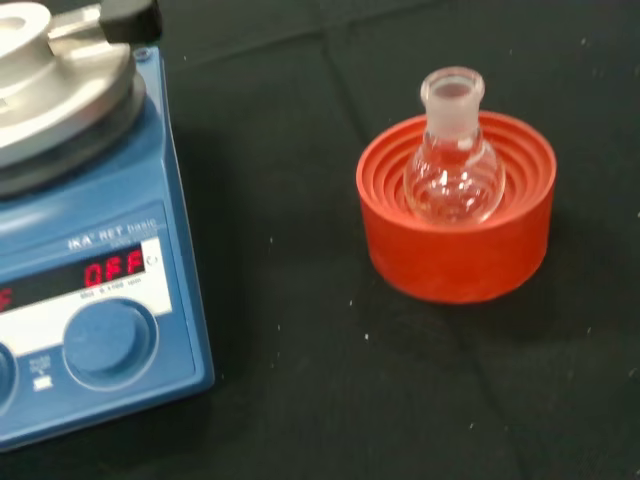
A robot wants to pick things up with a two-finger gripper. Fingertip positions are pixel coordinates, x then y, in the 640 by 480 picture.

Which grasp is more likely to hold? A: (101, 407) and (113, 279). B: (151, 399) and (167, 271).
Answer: A

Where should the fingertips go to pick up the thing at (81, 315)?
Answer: [[56, 390], [154, 293]]

